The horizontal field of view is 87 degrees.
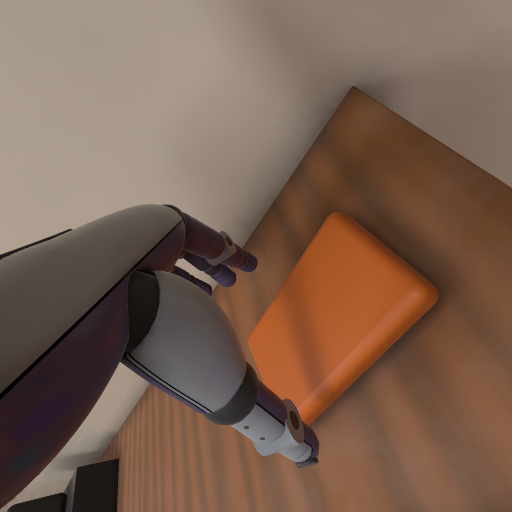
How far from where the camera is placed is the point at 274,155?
0.260m

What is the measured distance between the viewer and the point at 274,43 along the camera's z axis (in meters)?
0.194

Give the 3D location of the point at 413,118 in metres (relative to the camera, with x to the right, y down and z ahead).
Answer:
(0.158, -0.138, 0.272)

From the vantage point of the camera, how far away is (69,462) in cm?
84.6

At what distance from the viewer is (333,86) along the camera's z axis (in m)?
0.228

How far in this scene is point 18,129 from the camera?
0.190 meters

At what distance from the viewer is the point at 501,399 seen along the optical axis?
12.2cm

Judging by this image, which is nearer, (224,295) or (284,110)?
(284,110)

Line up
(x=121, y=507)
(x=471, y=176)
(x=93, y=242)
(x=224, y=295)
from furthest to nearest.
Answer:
(x=121, y=507)
(x=224, y=295)
(x=471, y=176)
(x=93, y=242)

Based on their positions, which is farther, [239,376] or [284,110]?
[284,110]

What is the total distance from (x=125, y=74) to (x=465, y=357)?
265 mm

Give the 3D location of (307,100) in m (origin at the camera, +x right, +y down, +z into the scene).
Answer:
(0.044, -0.132, 0.230)

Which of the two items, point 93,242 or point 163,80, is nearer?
point 93,242

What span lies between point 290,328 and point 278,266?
7.9 centimetres

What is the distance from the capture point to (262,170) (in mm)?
268

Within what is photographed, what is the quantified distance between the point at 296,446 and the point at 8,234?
0.291 meters

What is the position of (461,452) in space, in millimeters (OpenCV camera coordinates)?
(99, 95, 131)

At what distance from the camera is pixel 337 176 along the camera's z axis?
0.228 metres

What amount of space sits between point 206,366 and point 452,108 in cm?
34.3

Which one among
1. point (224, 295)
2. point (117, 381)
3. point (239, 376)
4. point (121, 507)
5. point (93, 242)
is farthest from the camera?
point (121, 507)

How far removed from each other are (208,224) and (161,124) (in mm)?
113

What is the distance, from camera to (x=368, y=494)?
0.537ft

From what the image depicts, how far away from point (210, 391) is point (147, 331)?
30mm
